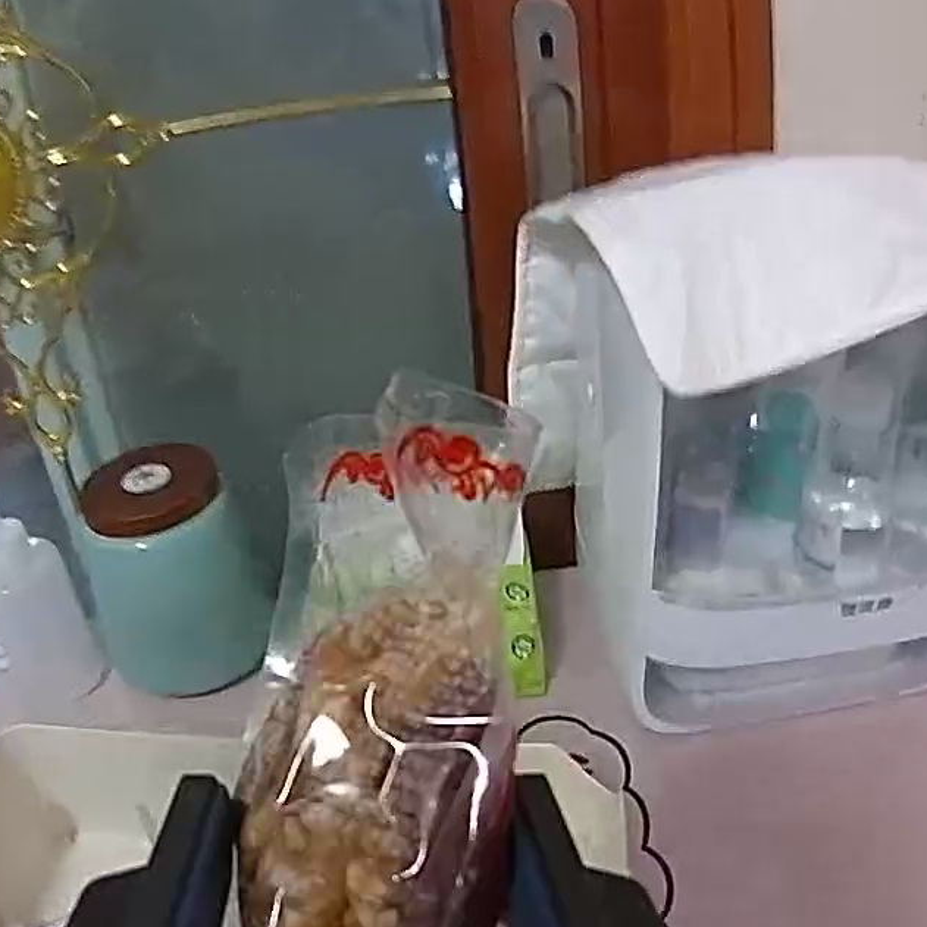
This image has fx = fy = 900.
<question>In terms of width, is the teal container at 182,604 larger than 4.2cm?
A: No
B: Yes</question>
<answer>B</answer>
<question>As the camera sees it, how much left or right, up or down, and forward or back does the teal container at 182,604 need to travel to get to the white appliance at 843,531?
A: left: 35cm, down: 4cm, back: 13cm
B: right: 35cm, down: 4cm, back: 13cm
C: left: 35cm, up: 4cm, back: 13cm
D: right: 35cm, up: 4cm, back: 13cm</question>
<answer>D</answer>
